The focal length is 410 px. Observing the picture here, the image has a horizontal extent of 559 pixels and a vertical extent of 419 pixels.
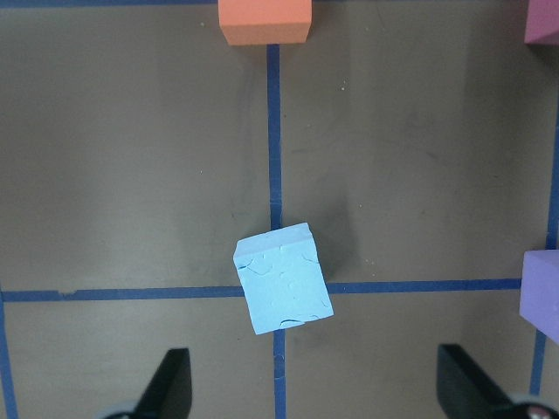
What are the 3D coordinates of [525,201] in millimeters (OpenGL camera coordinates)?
(205, 7, -341)

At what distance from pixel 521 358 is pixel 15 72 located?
493 mm

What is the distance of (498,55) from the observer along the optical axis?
32.0 centimetres

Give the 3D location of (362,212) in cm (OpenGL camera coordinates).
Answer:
(6.8, -0.3, -34.1)

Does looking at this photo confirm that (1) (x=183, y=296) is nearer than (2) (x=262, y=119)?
No

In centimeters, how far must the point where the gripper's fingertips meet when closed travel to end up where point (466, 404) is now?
5.8

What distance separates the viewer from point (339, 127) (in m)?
0.328

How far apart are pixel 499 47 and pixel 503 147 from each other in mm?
79

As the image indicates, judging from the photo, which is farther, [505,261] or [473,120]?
[505,261]

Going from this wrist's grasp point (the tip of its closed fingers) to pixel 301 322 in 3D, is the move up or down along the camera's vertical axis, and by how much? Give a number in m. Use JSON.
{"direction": "down", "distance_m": 0.024}

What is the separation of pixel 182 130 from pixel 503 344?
0.337 m

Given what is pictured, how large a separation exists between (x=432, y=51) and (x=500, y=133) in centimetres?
8.8

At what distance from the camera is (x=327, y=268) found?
0.349m

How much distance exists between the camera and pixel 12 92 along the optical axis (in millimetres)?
318

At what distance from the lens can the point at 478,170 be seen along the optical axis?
336mm

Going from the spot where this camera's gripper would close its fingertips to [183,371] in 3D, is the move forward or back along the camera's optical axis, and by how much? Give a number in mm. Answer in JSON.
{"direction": "back", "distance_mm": 24}

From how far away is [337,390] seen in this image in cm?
36.9

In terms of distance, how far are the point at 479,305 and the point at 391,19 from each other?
251mm

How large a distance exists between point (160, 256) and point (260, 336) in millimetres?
112

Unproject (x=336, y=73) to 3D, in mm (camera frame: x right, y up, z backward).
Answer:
(44, 107, -321)

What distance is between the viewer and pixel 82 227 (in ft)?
1.110

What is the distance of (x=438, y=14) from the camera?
314mm

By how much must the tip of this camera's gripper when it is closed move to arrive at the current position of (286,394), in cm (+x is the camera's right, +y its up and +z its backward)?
(-0.7, -11.1, -20.9)

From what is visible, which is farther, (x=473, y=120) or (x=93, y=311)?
(x=93, y=311)

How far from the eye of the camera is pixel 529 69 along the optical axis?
12.71 inches
